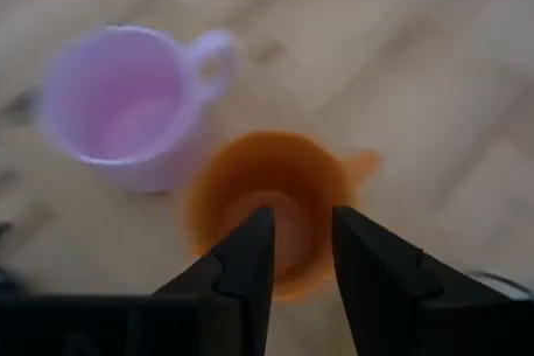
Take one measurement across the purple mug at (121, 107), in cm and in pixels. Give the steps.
True size ~ 8.8 cm
Opposite edges: (40, 104), (201, 111)
Size in pixels = sqrt((201 - 40)**2 + (111 - 104)**2) = 161 px
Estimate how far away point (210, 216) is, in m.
0.240
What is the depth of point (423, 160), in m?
0.355
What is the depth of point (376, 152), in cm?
35.4
